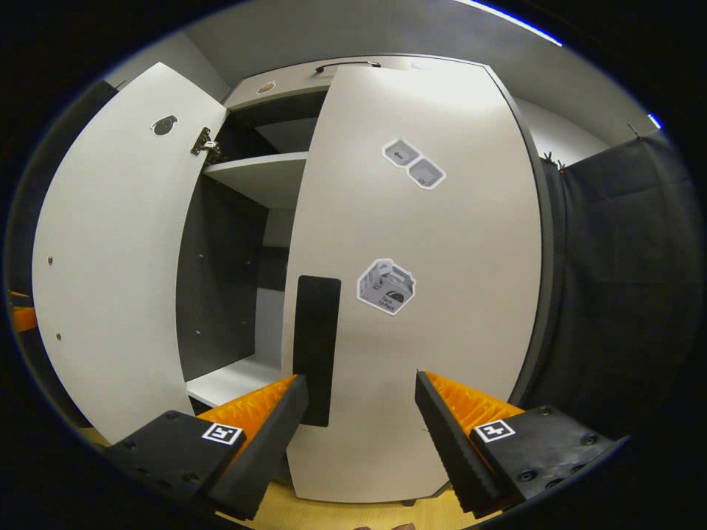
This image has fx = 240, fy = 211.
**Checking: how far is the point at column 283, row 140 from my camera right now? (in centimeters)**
~47.4 cm

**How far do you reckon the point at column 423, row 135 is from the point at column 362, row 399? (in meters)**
~0.290 m

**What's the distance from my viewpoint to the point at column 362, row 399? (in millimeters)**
~181 mm

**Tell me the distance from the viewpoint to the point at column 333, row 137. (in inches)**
~7.9 in

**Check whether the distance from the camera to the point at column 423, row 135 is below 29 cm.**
yes

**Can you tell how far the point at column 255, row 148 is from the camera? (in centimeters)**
~43.5 cm

